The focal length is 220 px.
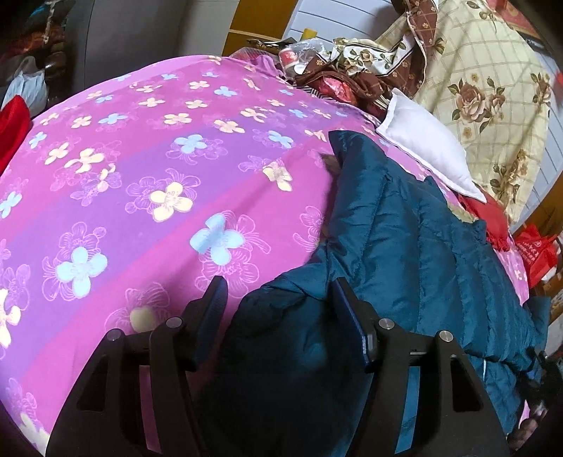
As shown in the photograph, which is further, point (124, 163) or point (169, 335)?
point (124, 163)

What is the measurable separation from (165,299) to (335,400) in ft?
0.34

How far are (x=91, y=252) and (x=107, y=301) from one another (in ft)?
0.12

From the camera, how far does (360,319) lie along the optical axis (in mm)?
78

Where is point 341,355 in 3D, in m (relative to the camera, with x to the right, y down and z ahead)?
(0.032, 0.064, 0.094)

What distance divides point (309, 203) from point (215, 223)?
3.74 inches

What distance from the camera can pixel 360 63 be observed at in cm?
56.9

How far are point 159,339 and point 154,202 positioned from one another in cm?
11.3

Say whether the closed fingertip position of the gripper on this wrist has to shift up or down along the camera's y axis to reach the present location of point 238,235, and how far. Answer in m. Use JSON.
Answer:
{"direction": "up", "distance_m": 0.032}

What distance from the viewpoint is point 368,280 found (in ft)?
0.38

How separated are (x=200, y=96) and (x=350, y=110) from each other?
1.534 feet

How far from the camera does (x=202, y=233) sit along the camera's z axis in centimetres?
13.2

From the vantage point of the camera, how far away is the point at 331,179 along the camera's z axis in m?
0.24

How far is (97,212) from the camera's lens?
0.392 ft

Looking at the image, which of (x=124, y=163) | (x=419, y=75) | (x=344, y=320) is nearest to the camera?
(x=344, y=320)

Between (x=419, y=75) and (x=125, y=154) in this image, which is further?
(x=419, y=75)

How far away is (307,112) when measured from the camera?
0.39 m

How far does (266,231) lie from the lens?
16.2 cm

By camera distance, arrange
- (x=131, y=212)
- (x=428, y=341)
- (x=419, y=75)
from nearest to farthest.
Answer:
(x=428, y=341) → (x=131, y=212) → (x=419, y=75)

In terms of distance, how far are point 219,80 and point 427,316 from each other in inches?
18.69

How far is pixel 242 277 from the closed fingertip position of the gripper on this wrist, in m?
0.02

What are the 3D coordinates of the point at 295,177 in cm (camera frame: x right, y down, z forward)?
(1.8, -5.5, 21.9)

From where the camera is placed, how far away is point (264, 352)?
9.3 cm

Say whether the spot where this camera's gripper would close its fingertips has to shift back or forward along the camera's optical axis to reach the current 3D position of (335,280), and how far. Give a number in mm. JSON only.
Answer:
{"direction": "back", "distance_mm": 21}

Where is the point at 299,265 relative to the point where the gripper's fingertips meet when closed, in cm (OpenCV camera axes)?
(1.5, -1.0, 2.1)

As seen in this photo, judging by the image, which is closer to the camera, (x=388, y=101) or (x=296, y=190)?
(x=296, y=190)

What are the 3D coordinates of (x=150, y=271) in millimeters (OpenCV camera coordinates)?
(-74, 24, 110)
